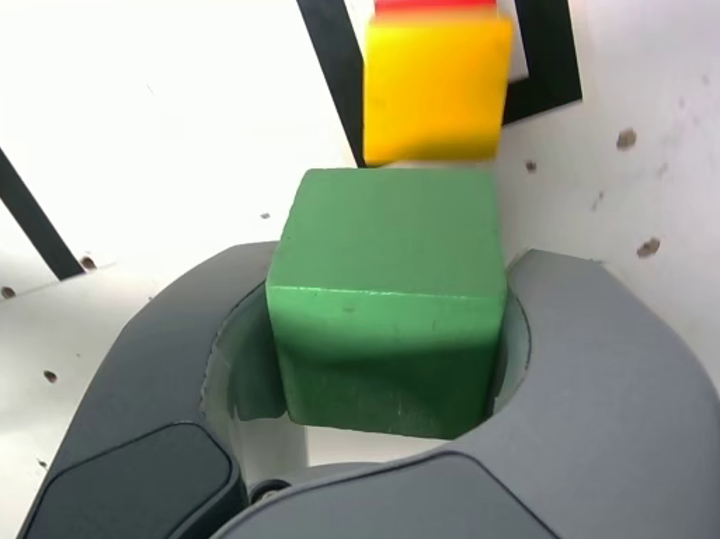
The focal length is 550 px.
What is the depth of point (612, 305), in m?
0.082
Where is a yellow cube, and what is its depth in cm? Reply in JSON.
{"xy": [434, 66], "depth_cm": 15.6}
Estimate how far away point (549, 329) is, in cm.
7.9
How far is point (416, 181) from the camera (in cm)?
11.1
